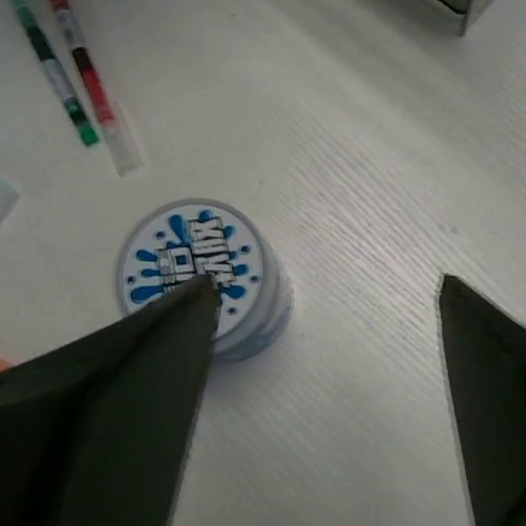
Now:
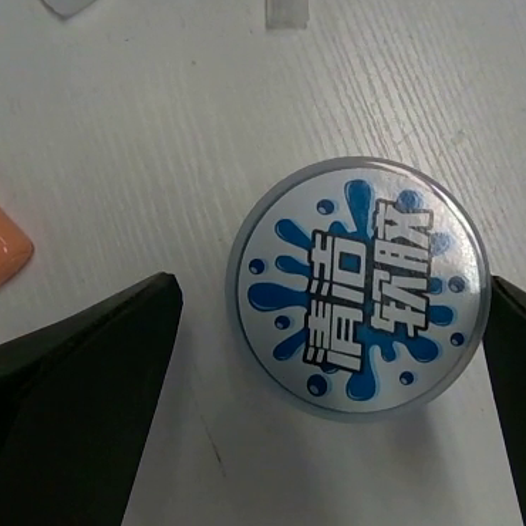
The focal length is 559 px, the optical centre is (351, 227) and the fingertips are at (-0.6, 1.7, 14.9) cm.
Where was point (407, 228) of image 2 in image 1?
[208, 230]
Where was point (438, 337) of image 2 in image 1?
[243, 282]
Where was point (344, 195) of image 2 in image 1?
[169, 225]
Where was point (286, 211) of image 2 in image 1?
[139, 245]
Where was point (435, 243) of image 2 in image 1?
[226, 232]
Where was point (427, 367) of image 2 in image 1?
[241, 301]
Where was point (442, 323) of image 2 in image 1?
[243, 274]
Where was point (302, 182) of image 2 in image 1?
[144, 227]
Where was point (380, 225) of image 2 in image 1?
[192, 234]
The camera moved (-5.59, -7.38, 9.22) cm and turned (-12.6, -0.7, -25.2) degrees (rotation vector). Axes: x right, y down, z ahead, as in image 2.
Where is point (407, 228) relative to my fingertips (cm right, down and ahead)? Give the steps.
Match in image 1: (208, 230)
Lens distortion: small
Without the rotation = (208, 230) rotated by (12.6, 0.7, 25.2) degrees = (250, 47)
Parallax in y = 47 - 228 = -181 px
Pixels from centre = 47 - 227 = -180 px
Depth = (focal length * move down - pixels from centre * move ahead) / parallax = (559 * (-7.38) - (-180) * 9.22) / (-181) = (-4125.42 - (-1659.6)) / (-181) = -2465.82 / (-181) = 13.6 cm
Right of the camera = (x - centre x) * depth / focal length = (407 - 351) * 13.6 / 559 = 1.4 cm
Down from the camera = (y - centre y) * depth / focal length = (228 - 227) * 13.6 / 559 = 0.0 cm
Offset = (right, down, depth) - fingertips = (1.4, 0.0, 13.6) - (-0.6, 1.7, 14.9) = (2.0, -1.7, -1.3) cm
Is that point where the fingertips would close? no
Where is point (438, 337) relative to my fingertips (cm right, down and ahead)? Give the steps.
Match in image 1: (243, 282)
Lens distortion: small
Without the rotation = (243, 282) rotated by (12.6, 0.7, 25.2) degrees = (262, 112)
Parallax in y = 112 - 337 = -225 px
Pixels from centre = 112 - 227 = -115 px
Depth = (focal length * move down - pixels from centre * move ahead) / parallax = (559 * (-7.38) - (-115) * 9.22) / (-225) = (-4125.42 - (-1060.3)) / (-225) = -3065.12 / (-225) = 13.6 cm
Right of the camera = (x - centre x) * depth / focal length = (438 - 351) * 13.6 / 559 = 2.1 cm
Down from the camera = (y - centre y) * depth / focal length = (337 - 227) * 13.6 / 559 = 2.7 cm
Offset = (right, down, depth) - fingertips = (2.1, 2.7, 13.6) - (-0.6, 1.7, 14.9) = (2.7, 1.0, -1.3) cm
Is that point where the fingertips would close? maybe
